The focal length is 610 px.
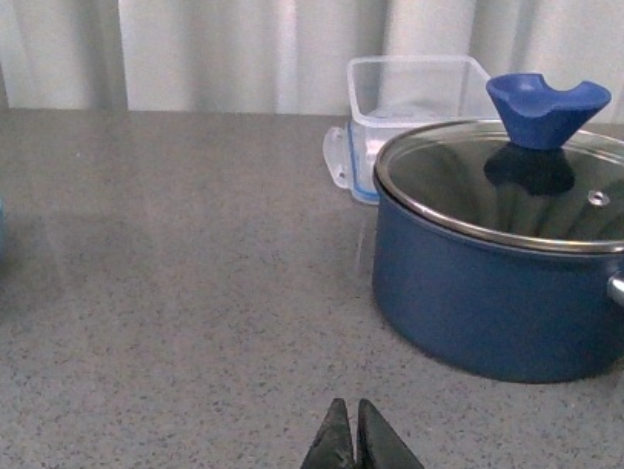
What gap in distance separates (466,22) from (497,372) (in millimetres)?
469

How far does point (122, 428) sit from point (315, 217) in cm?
25.5

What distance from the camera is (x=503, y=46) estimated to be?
0.722 m

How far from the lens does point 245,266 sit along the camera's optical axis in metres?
0.427

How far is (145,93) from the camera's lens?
734mm

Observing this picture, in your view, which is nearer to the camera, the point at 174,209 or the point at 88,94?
the point at 174,209

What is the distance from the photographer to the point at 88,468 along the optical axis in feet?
0.876

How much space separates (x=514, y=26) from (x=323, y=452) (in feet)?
2.355

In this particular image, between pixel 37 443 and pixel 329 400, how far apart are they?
0.473 feet

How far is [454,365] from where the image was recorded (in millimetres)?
335

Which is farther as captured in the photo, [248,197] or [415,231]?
[248,197]

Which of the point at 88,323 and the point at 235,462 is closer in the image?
the point at 235,462

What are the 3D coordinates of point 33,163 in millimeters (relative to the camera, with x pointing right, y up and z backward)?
(-272, 69, -590)

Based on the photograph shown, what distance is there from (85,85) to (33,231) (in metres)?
0.324

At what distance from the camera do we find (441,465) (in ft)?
0.908

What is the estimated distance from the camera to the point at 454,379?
33.0 cm

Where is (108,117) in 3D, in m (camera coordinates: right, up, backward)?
(-0.237, 0.136, -0.713)

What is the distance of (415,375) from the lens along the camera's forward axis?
33.0 centimetres

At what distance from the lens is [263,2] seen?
2.286 feet

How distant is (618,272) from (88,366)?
274 millimetres

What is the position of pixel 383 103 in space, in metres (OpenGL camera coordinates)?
(0.080, 0.146, -0.707)

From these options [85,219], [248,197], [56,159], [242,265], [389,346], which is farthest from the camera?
[56,159]

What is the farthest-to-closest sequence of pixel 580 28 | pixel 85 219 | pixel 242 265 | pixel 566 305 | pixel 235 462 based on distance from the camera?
pixel 580 28
pixel 85 219
pixel 242 265
pixel 566 305
pixel 235 462
